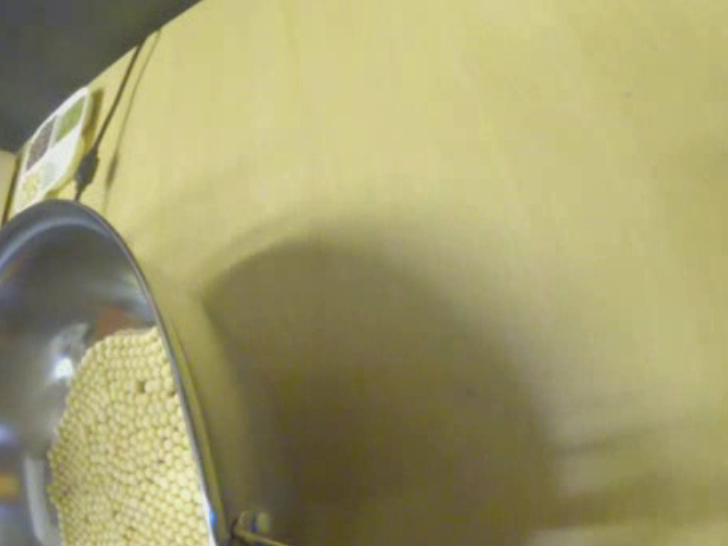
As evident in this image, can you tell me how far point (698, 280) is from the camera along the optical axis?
18.5 centimetres

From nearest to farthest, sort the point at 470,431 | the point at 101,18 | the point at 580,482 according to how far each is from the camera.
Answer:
the point at 580,482 < the point at 470,431 < the point at 101,18

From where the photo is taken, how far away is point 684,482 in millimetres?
161

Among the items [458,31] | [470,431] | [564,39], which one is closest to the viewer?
[470,431]

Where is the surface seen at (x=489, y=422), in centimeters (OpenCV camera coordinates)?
(5.7, 7.2, 21.2)

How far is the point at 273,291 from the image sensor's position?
0.299 metres

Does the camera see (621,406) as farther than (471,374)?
No

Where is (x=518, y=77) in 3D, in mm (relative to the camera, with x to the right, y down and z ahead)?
(87, -126, 258)

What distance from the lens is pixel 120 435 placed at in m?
0.229

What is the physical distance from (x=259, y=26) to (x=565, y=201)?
0.328 meters

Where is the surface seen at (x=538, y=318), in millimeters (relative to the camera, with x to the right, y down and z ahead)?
(78, 20, 217)

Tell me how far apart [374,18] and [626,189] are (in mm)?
228

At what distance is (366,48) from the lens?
324mm

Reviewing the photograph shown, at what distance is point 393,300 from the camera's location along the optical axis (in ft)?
0.840

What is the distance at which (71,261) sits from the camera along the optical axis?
226 mm

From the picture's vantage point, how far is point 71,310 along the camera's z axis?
248mm

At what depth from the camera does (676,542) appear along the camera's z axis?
152 mm

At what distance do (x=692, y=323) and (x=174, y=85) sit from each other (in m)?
0.467

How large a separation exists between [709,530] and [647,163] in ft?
0.595

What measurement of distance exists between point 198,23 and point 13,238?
375mm

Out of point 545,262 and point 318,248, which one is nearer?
point 545,262

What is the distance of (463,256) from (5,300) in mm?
254

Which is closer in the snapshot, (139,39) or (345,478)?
(345,478)
